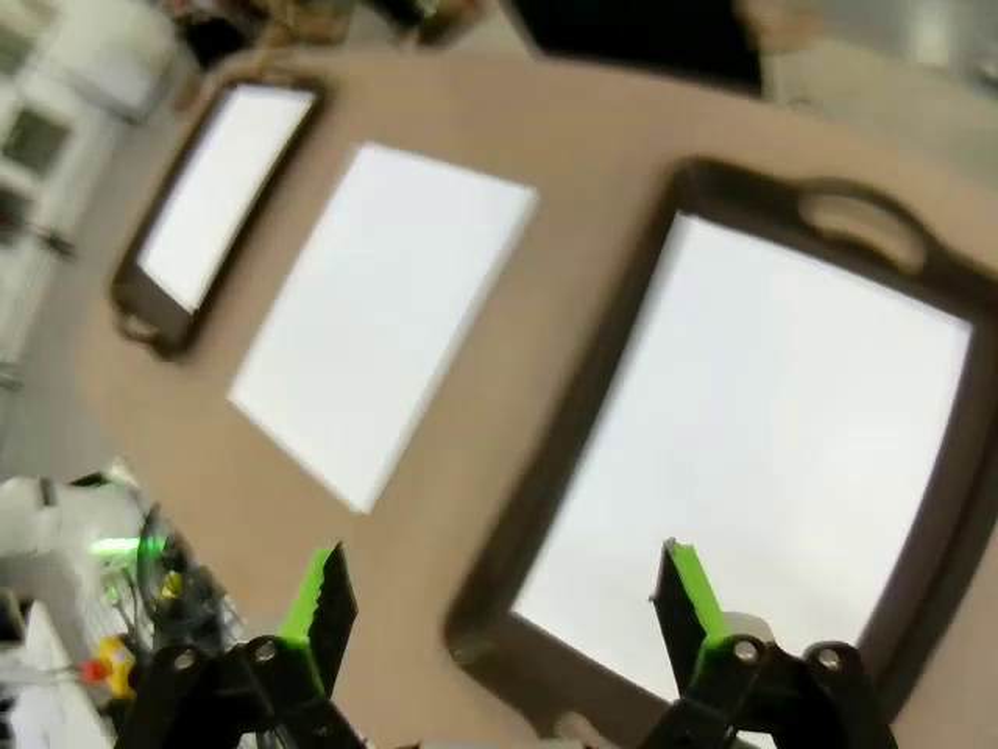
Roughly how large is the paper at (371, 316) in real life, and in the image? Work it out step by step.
Actual size: about 29.6 cm
Endpoints: (295, 457), (452, 166)
Size in pixels = sqrt((452 - 295)^2 + (457 - 166)^2) = 331 px
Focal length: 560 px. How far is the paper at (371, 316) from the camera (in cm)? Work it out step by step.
Distance = focal length * actual size / size in pixels = 560 * 29.6 / 331 = 50.1 cm
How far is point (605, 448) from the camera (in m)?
0.364
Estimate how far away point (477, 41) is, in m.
1.748
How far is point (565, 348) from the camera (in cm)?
39.6
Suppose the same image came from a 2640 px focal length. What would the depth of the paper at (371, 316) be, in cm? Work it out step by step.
Distance = focal length * actual size / size in pixels = 2640 * 29.6 / 331 = 236.1 cm
